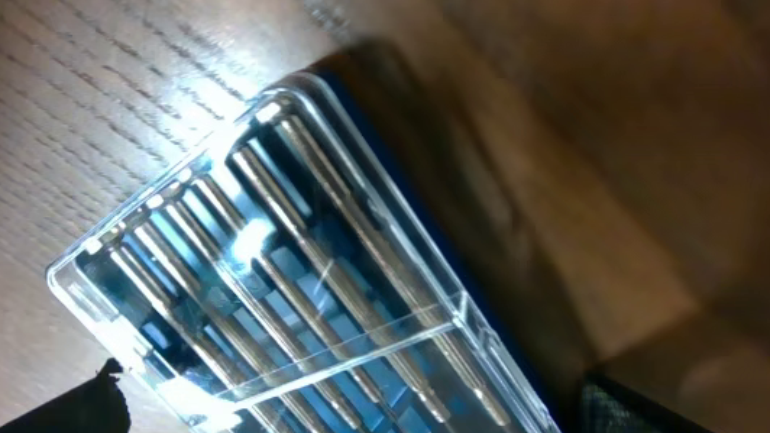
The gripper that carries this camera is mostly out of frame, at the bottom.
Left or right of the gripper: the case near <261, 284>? left
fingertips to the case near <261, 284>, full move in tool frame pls left by 0.016 m; up by 0.027 m; forward by 0.006 m
